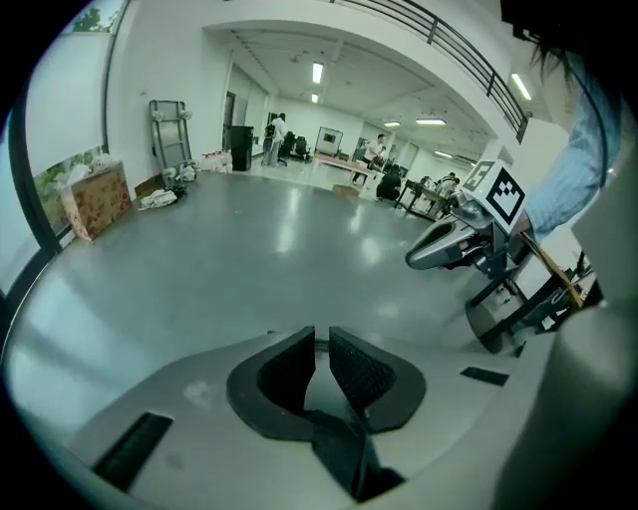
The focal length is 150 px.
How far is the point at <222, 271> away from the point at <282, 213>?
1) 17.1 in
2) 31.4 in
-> 2
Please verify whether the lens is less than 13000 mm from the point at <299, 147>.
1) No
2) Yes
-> 2
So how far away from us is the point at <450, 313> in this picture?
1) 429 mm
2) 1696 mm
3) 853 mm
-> 3
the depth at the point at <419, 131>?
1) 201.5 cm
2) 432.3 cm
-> 2
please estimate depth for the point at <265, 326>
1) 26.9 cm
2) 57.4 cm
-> 2
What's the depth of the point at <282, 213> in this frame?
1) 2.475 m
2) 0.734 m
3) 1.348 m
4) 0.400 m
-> 3
